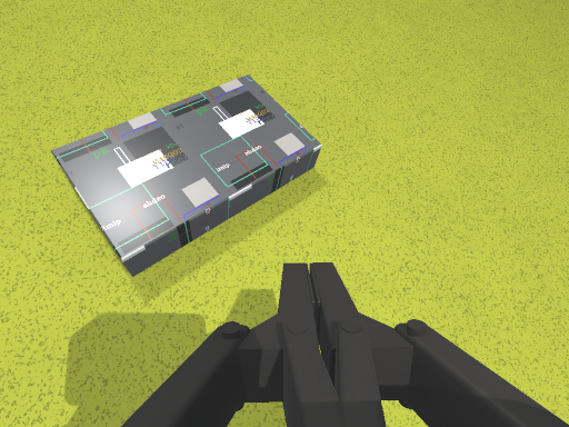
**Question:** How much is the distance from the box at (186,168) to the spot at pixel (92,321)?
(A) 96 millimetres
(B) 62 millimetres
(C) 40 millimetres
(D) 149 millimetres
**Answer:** A

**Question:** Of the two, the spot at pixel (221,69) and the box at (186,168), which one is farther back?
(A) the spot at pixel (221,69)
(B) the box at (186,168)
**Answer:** A

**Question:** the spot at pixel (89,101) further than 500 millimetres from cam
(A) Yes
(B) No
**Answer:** B

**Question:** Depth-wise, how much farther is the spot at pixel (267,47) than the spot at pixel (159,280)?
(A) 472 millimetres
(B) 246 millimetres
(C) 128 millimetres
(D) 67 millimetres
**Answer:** C

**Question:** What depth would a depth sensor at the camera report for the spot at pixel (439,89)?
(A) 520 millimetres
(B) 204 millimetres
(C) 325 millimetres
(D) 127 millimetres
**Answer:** C

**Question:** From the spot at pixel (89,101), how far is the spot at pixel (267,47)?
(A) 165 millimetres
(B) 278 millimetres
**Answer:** A

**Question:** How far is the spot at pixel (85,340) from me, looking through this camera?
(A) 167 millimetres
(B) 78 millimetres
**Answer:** A

